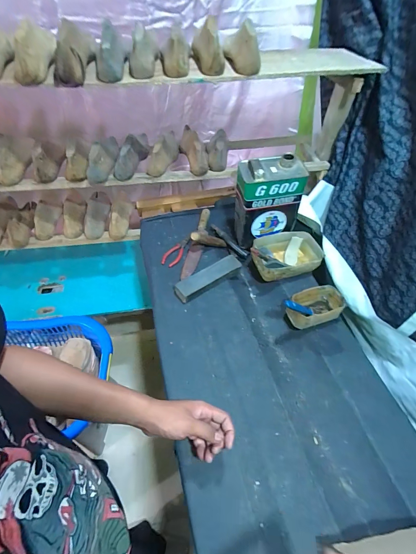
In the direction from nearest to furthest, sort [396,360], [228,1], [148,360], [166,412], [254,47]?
[166,412]
[254,47]
[396,360]
[228,1]
[148,360]

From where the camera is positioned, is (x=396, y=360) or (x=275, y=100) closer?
(x=396, y=360)

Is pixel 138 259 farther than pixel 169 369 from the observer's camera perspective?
Yes

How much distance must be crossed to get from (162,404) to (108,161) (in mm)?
664

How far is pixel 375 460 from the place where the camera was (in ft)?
1.75

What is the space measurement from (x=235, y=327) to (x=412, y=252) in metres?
0.45

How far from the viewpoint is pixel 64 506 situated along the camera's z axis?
296mm

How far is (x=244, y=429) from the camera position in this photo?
0.56m

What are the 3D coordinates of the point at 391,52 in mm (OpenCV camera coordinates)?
(443, -543, 673)

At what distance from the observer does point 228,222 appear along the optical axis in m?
0.98

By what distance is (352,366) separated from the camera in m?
0.65

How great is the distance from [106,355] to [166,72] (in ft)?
2.69

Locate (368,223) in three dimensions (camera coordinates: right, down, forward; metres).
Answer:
(0.465, -0.156, 0.805)

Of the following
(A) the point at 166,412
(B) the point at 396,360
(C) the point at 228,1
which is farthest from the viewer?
(C) the point at 228,1

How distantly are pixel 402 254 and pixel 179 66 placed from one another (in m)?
0.67

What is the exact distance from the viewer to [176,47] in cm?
55.3

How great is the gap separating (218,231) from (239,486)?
2.222 ft

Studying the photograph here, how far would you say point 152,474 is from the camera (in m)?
1.26

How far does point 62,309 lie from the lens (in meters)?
1.02

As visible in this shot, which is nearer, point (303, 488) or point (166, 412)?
point (166, 412)

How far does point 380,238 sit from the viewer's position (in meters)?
0.78

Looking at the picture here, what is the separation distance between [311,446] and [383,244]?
549 mm

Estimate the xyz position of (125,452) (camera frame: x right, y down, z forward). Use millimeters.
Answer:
(-387, 824, 1304)
